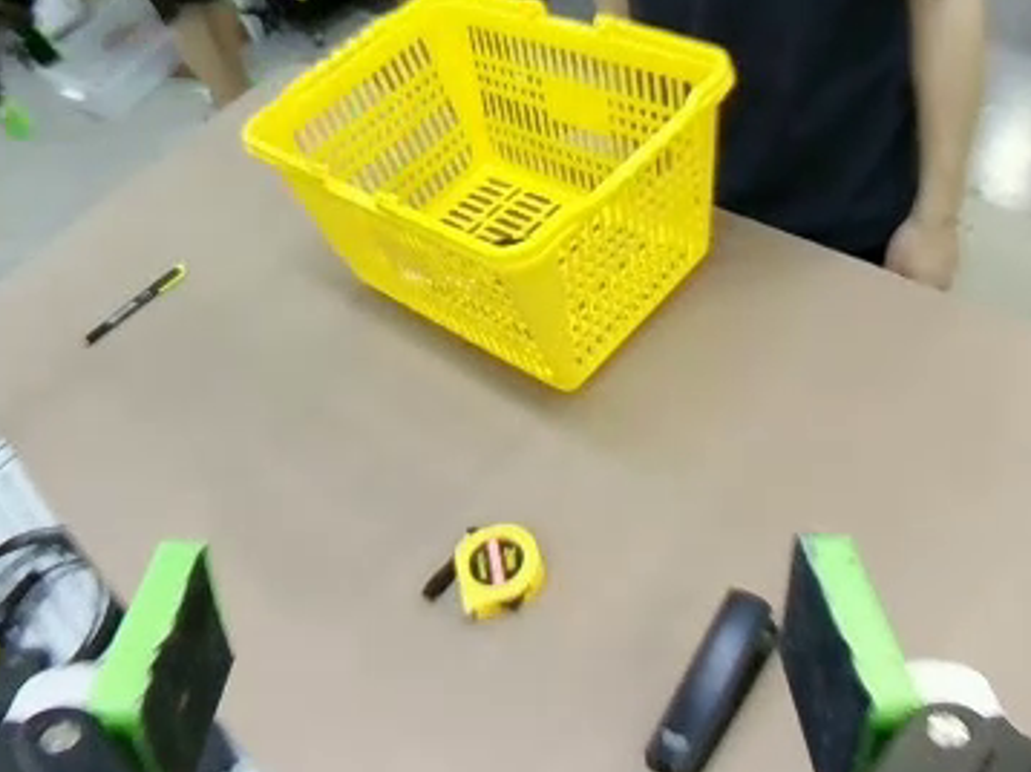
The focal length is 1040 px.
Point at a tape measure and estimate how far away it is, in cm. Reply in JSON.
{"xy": [491, 571], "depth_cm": 68.4}
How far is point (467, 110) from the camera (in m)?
1.012
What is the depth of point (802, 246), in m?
0.856
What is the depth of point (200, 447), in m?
0.873
